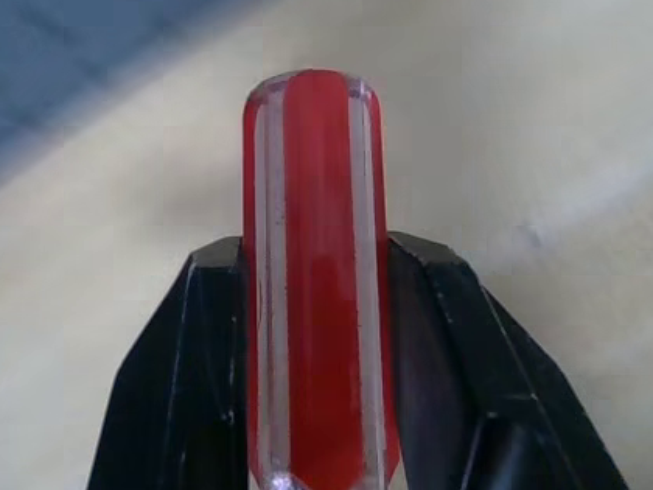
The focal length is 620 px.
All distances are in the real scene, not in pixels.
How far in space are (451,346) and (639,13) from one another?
110mm

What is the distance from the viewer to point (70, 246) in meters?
0.160

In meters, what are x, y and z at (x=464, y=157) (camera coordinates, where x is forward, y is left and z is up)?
(0.144, -0.031, 0.020)

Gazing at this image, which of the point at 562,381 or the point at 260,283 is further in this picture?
the point at 260,283

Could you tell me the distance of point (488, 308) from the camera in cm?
8.2

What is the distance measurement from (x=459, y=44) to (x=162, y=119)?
0.262 ft

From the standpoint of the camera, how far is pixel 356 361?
0.091 m

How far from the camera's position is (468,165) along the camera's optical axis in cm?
14.3

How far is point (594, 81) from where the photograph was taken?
142 mm

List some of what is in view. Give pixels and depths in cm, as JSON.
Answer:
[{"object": "red-handled screwdriver", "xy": [314, 293], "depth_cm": 9.1}]

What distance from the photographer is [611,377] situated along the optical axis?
127 mm

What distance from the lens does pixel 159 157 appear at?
161 millimetres

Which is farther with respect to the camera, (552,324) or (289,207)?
(552,324)

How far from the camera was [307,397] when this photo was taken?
8.9 cm

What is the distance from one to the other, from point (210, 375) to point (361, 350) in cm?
2.8

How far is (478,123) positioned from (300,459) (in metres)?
0.090

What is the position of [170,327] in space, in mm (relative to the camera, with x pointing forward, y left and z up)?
(77, 20, -10)
